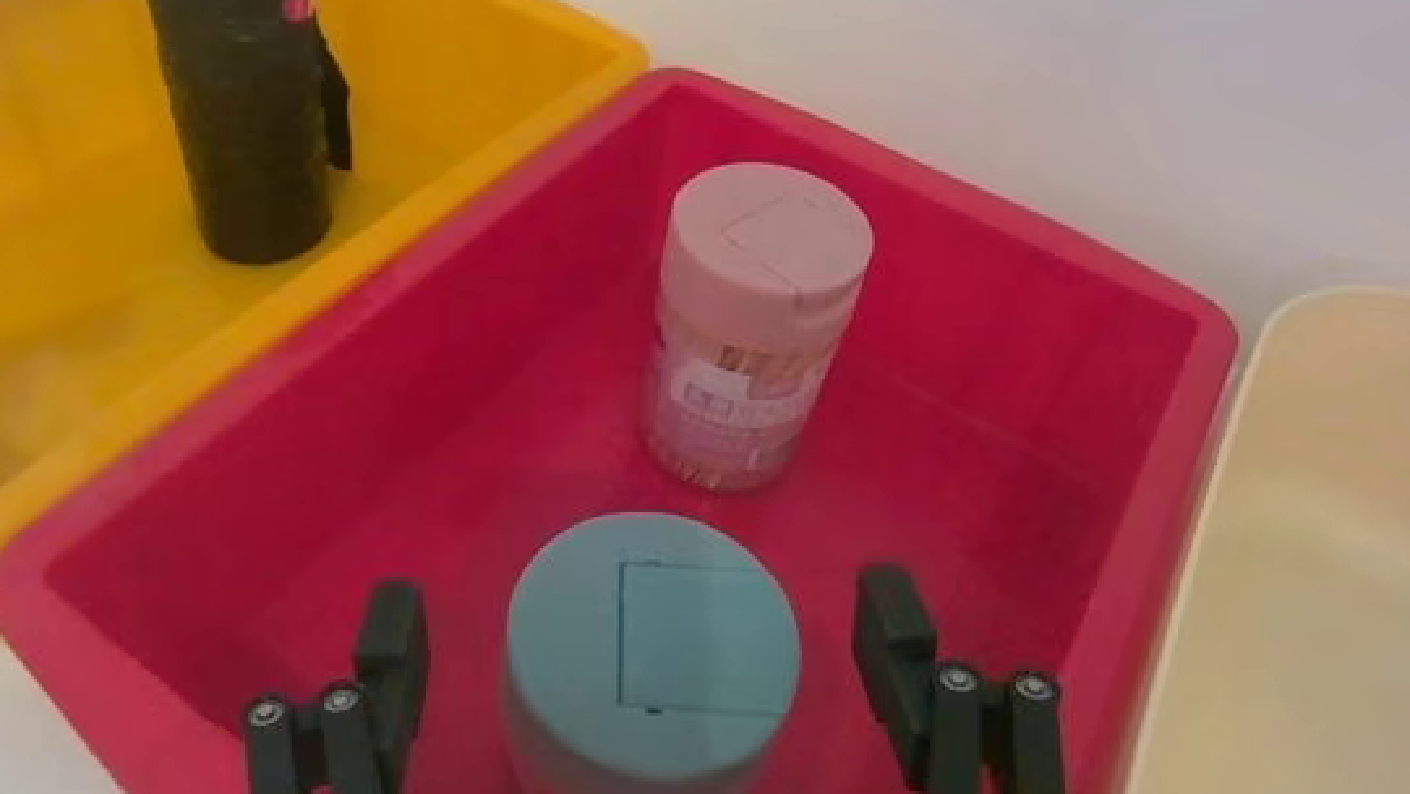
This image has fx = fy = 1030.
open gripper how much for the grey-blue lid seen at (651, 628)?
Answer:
4.7 cm.
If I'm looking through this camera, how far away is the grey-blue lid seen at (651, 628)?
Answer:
16.8 cm.
